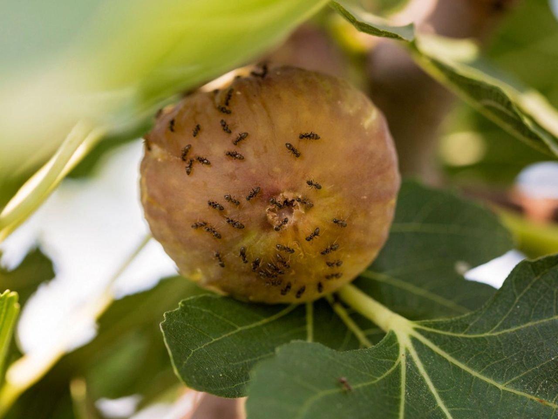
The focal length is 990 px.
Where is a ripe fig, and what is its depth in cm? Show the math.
Location: (272, 185)
Endpoints: (143, 198), (397, 171)
Size in the image = sqrt((397 - 143)^2 + (198 - 171)^2) = 255 px
Actual size ≈ 4.5 cm
Depth = focal length * actual size / size in the image = 990 * 4.5 / 255 = 17.5 cm
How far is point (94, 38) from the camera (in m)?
0.12
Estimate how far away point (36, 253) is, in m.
0.25
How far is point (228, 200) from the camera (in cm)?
17.0
